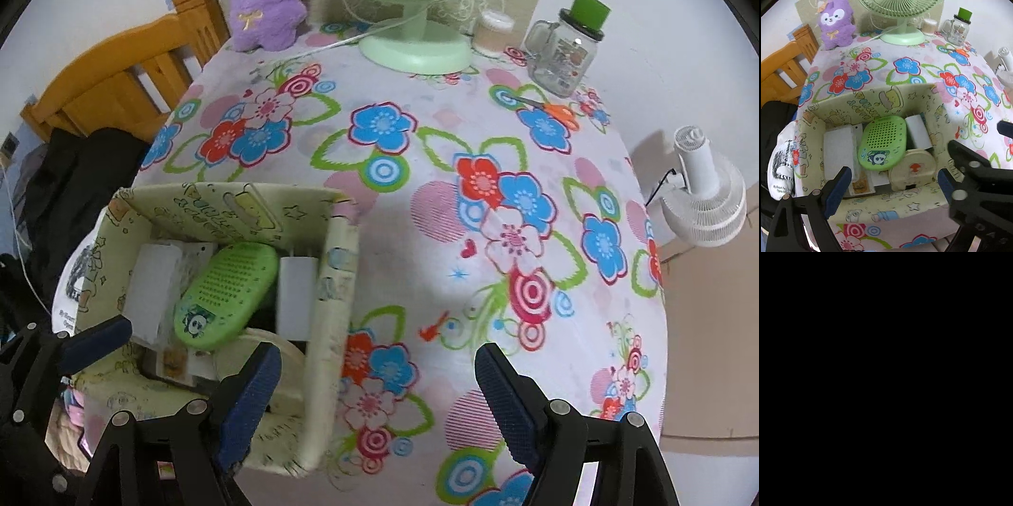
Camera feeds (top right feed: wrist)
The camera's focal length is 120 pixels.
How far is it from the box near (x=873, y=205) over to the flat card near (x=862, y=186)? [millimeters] 54
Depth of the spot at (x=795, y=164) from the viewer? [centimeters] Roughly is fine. 21
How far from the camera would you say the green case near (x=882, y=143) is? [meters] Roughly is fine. 0.17
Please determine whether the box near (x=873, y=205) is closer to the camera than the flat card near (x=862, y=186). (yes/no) Yes
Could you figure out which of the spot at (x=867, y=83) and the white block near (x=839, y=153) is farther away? spot at (x=867, y=83)
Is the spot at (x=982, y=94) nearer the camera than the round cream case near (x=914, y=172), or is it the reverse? round cream case near (x=914, y=172)
